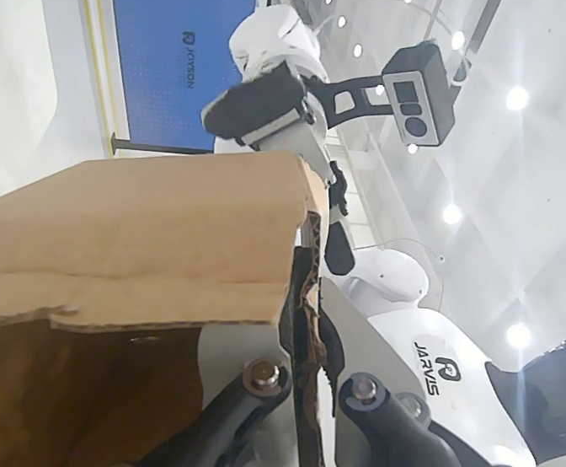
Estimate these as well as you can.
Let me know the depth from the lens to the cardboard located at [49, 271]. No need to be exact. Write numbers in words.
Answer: Nine centimetres.
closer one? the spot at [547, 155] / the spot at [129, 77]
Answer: The spot at [129, 77].
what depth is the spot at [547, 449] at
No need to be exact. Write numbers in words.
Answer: Forty-eight centimetres.
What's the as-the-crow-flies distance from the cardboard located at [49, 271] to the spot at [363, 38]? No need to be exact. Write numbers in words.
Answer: Seven hundred seventy-seven centimetres.
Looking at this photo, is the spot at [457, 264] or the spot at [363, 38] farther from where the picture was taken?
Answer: The spot at [363, 38].
